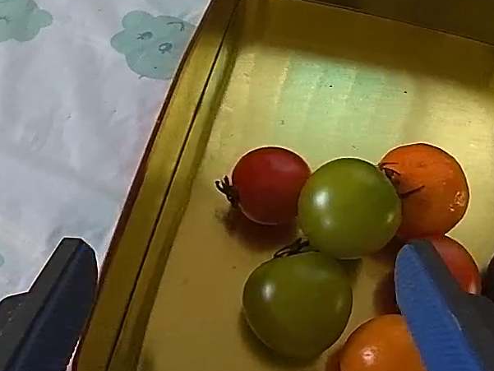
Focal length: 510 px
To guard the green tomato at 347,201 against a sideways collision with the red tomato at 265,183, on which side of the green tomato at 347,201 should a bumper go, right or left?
left

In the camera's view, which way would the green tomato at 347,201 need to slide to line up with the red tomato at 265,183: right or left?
left

